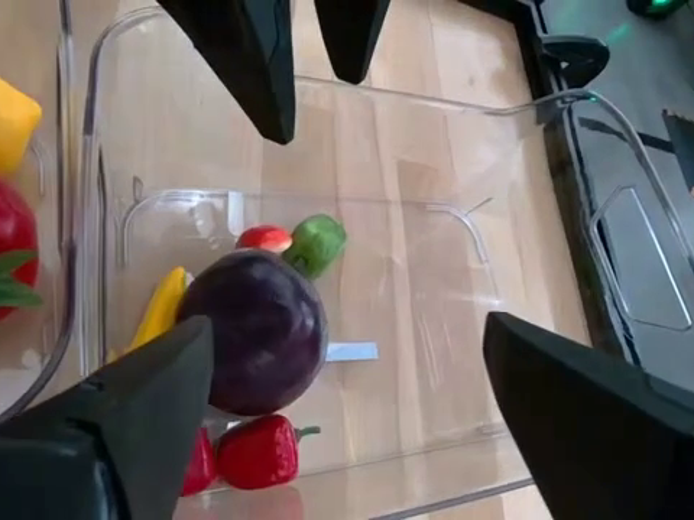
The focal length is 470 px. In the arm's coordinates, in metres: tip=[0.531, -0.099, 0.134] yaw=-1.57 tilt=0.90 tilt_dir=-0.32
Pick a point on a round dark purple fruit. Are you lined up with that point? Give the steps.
Round dark purple fruit: pixel (253, 331)
Spot straight below the gripper: (229, 413)
Error right in the image ≈ 0.002 m
Error up in the image ≈ 0.029 m
Image right, in the arm's axes = (cos(yaw), sin(yaw)) = (cos(-1.57), sin(-1.57)) = (0.001, -1.000)
Image up, in the arm's axes = (-sin(yaw), cos(yaw)) = (1.000, 0.001)
Move = error right * image right + error up * image up = 0.002 * (0.001, -1.000) + 0.029 * (1.000, 0.001) = (0.029, -0.002) m
Goal = tip + move = (0.531, -0.099) + (0.029, -0.002) = (0.560, -0.101) m
Length of the move = sqrt(0.029^2 + (-0.002)^2) = 0.029 m
Lined up (within 0.02 m)? 0.029 >= 0.02, so no
